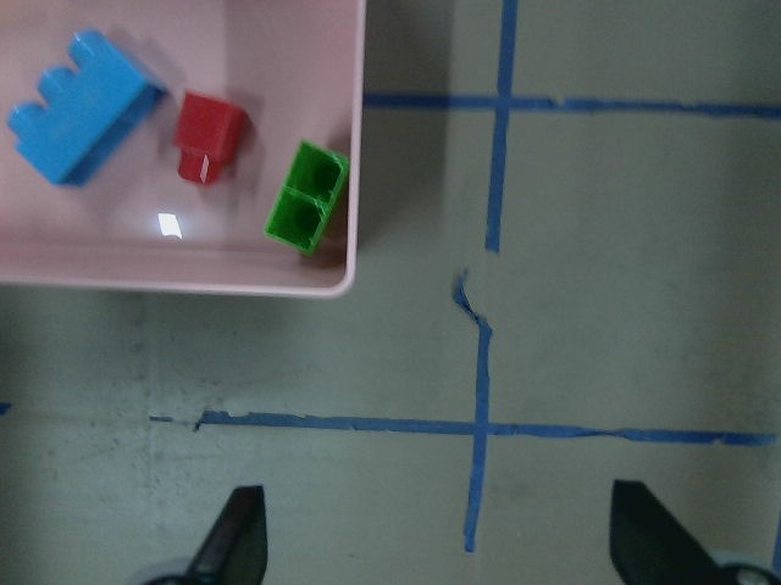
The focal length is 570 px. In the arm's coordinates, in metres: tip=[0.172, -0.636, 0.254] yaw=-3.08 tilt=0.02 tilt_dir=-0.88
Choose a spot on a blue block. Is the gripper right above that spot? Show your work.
Blue block: pixel (99, 100)
Spot straight below the gripper: (415, 339)
Offset right in the image: about -0.196 m
Offset up in the image: about 0.165 m
Image right, in the arm's axes = (cos(yaw), sin(yaw)) = (cos(-3.08), sin(-3.08)) = (-0.998, -0.062)
Image up, in the arm's axes = (-sin(yaw), cos(yaw)) = (0.062, -0.998)
Move = offset right * image right + offset up * image up = -0.196 * (-0.998, -0.062) + 0.165 * (0.062, -0.998) = (0.206, -0.153) m
Target = tip + move = (0.172, -0.636) + (0.206, -0.153) = (0.378, -0.789) m
Distance to move = sqrt(0.206^2 + (-0.153)^2) = 0.257 m
Lined up (within 0.02 m)? 0.257 >= 0.02, so no
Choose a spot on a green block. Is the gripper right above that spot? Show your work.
Green block: pixel (315, 182)
Spot straight below the gripper: (415, 339)
Offset right in the image: about -0.062 m
Offset up in the image: about 0.111 m
Image right, in the arm's axes = (cos(yaw), sin(yaw)) = (cos(-3.08), sin(-3.08)) = (-0.998, -0.062)
Image up, in the arm's axes = (-sin(yaw), cos(yaw)) = (0.062, -0.998)
Move = offset right * image right + offset up * image up = -0.062 * (-0.998, -0.062) + 0.111 * (0.062, -0.998) = (0.069, -0.107) m
Target = tip + move = (0.172, -0.636) + (0.069, -0.107) = (0.241, -0.743) m
Distance to move = sqrt(0.069^2 + (-0.107)^2) = 0.127 m
Lined up (within 0.02 m)? 0.127 >= 0.02, so no
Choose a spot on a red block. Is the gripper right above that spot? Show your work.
Red block: pixel (210, 124)
Spot straight below the gripper: (415, 339)
Offset right in the image: about -0.126 m
Offset up in the image: about 0.148 m
Image right, in the arm's axes = (cos(yaw), sin(yaw)) = (cos(-3.08), sin(-3.08)) = (-0.998, -0.062)
Image up, in the arm's axes = (-sin(yaw), cos(yaw)) = (0.062, -0.998)
Move = offset right * image right + offset up * image up = -0.126 * (-0.998, -0.062) + 0.148 * (0.062, -0.998) = (0.135, -0.140) m
Target = tip + move = (0.172, -0.636) + (0.135, -0.140) = (0.307, -0.776) m
Distance to move = sqrt(0.135^2 + (-0.140)^2) = 0.194 m
Lined up (within 0.02 m)? 0.194 >= 0.02, so no
